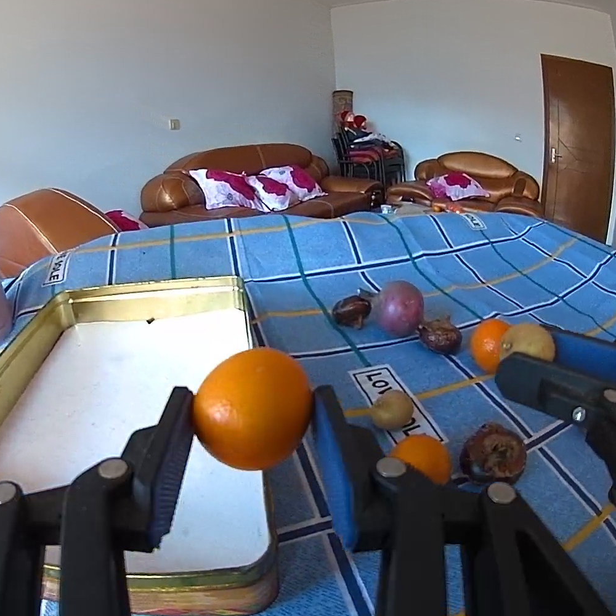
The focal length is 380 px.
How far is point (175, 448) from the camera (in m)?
0.091
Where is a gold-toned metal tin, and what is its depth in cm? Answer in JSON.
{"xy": [226, 591], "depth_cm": 10.9}
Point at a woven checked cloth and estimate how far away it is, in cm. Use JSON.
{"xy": [525, 268], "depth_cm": 43.8}
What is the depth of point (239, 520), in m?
0.171
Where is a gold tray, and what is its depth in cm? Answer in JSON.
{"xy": [202, 312], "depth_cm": 37.2}
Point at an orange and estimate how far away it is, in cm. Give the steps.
Location: (251, 413)
Endpoints: (202, 382), (303, 432)
Apparent size = sqrt((303 - 202)^2 + (432 - 382)^2) = 113 px
Actual size: about 3.3 cm
Depth = focal length * actual size / apparent size = 380 * 3.3 / 113 = 11.1 cm
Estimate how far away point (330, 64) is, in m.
3.966
